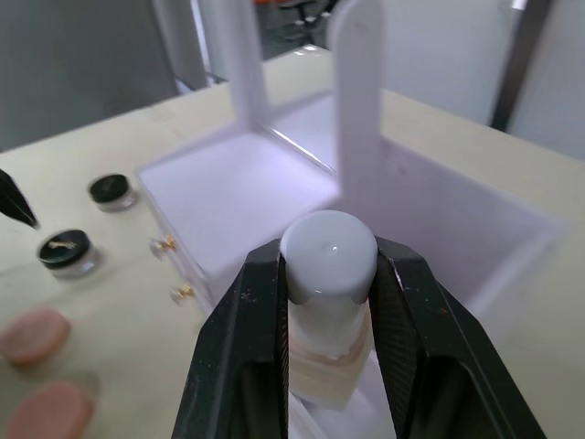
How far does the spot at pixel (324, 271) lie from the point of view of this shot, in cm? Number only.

8.1

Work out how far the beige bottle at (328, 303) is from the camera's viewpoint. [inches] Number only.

3.3

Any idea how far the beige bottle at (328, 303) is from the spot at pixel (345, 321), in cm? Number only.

1.3

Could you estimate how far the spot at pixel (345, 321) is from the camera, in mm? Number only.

92

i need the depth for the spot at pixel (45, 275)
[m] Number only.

0.401

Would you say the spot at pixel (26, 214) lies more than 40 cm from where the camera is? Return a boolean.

false

